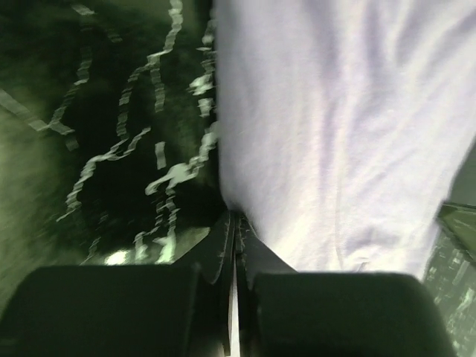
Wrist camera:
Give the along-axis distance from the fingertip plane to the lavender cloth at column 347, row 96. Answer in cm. 5.3 cm.
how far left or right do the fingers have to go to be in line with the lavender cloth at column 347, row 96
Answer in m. Right 0.060 m.
